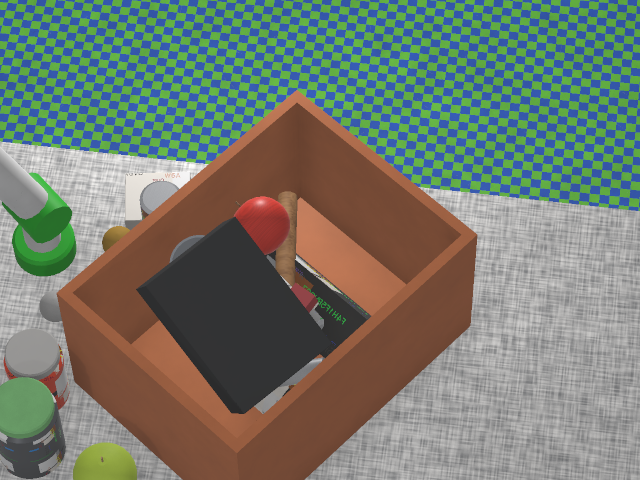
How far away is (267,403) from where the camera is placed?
9.963ft

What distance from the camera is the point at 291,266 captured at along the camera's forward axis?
10.146 ft

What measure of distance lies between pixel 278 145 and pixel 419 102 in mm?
1092

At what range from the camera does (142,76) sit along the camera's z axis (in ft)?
13.823

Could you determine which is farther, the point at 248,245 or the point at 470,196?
the point at 470,196

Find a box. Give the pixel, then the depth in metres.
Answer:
[234, 316], 2.865 metres

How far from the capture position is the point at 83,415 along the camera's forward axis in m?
3.104

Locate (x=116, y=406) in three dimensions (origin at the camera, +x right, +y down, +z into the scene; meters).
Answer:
(-0.248, 0.203, 3.063)

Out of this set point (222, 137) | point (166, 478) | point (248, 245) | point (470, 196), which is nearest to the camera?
point (248, 245)

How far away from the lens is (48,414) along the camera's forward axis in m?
2.970

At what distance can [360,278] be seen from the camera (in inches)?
125.89

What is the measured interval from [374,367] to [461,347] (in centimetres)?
19.1

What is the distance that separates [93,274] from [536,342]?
0.578m

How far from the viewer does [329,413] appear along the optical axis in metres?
2.976

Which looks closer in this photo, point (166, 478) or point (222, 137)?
point (166, 478)

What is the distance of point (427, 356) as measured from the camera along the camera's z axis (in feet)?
10.211

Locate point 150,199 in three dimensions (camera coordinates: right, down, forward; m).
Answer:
(-0.209, -0.050, 3.108)

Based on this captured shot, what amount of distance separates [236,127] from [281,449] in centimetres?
130.4
